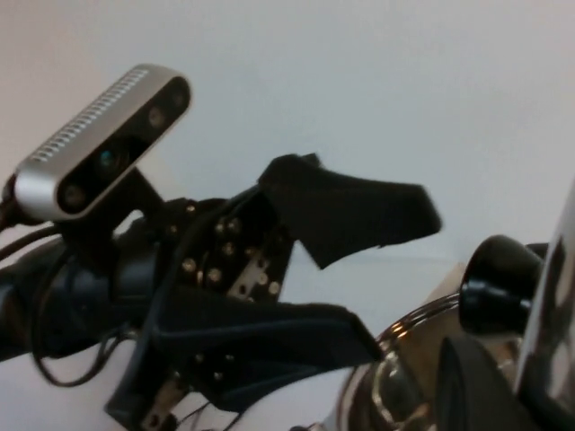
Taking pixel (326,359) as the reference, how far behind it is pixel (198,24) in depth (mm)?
634 mm.
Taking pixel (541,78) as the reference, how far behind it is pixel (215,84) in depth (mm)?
233 mm.
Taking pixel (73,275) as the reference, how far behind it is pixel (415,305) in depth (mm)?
631 mm.
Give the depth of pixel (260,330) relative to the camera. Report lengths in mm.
177 mm.
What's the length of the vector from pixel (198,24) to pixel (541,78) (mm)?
479 mm.
